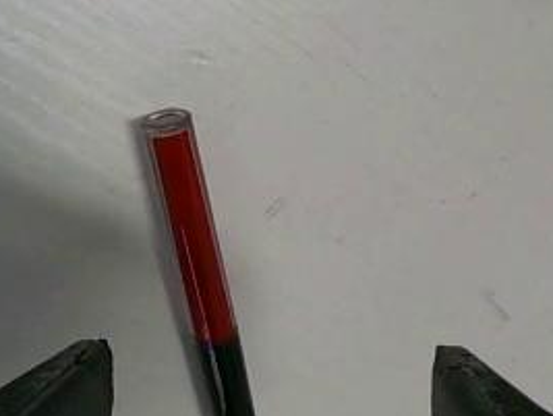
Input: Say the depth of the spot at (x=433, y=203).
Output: 25.6 centimetres
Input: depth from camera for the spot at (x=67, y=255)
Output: 21.3 centimetres
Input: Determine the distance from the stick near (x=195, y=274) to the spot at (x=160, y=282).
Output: 1.2 centimetres
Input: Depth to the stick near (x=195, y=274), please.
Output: 22.1 centimetres
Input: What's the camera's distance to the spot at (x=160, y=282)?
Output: 22.7 centimetres
